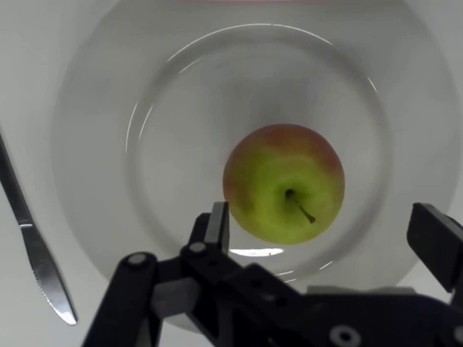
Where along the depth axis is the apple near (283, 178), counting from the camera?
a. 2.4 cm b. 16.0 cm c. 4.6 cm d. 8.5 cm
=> b
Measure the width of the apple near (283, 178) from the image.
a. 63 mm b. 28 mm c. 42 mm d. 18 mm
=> a
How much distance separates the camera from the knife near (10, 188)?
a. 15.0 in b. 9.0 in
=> b
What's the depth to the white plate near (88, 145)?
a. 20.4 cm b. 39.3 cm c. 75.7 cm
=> a
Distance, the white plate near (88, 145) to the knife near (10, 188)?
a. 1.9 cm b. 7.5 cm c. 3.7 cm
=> b
